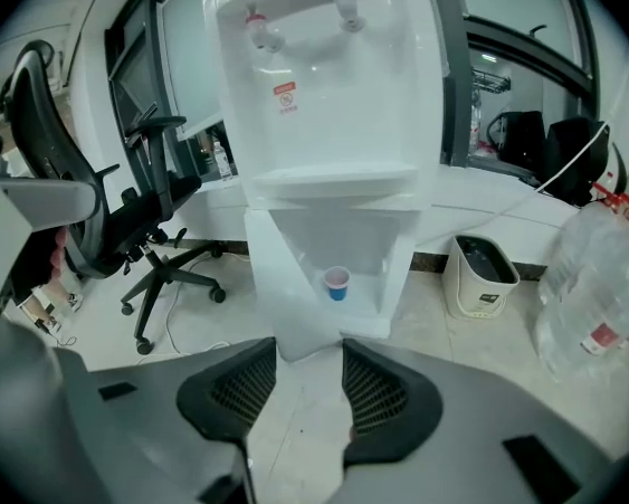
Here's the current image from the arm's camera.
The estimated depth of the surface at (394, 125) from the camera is 16.9 cm.
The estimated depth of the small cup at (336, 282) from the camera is 45.8 cm.
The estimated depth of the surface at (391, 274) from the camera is 32.2 cm.
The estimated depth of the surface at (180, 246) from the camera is 104.9 cm.
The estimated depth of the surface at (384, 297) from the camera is 36.7 cm.
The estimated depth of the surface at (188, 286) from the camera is 72.1 cm.
